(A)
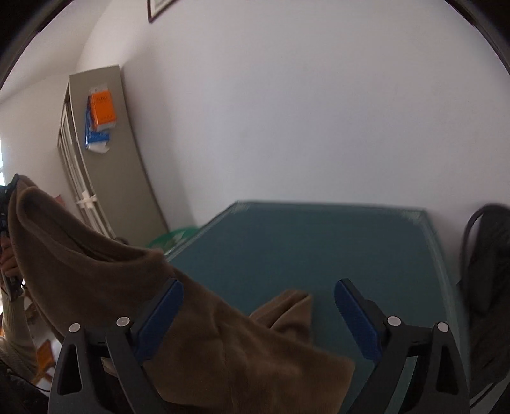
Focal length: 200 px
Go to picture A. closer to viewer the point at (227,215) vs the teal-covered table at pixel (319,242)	the teal-covered table at pixel (319,242)
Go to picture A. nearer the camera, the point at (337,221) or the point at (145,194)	the point at (337,221)
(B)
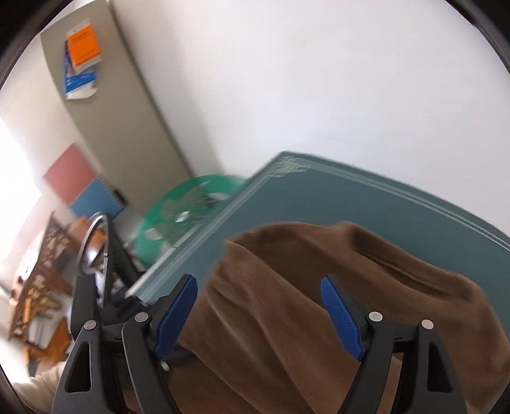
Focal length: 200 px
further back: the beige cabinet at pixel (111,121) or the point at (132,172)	the point at (132,172)
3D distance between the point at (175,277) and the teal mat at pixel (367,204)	36.7 centimeters
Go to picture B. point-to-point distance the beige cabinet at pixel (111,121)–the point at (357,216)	102.1 centimeters
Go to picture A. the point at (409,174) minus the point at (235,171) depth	-33.3 centimeters
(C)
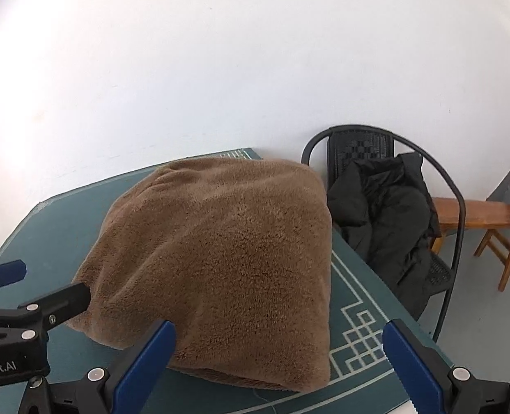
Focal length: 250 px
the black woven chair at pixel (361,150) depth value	82.8 centimeters
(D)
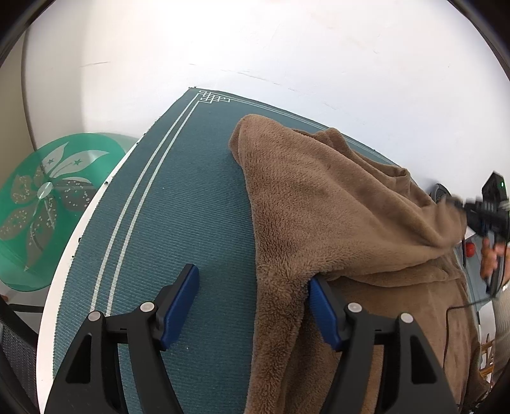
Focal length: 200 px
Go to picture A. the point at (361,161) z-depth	58.4 centimeters
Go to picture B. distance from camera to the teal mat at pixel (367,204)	32.1 centimeters
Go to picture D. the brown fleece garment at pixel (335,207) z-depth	13.2 centimeters
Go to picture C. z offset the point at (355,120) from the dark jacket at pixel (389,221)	20.6 centimeters
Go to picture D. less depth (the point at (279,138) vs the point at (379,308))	the point at (379,308)
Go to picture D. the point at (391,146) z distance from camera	50.8 centimeters
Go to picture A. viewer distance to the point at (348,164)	61.1 centimeters
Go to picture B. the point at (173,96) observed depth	68.4 centimeters
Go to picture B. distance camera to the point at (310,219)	33.1 centimeters
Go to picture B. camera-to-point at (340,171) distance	39.8 centimeters
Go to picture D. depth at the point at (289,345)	8.2 centimeters
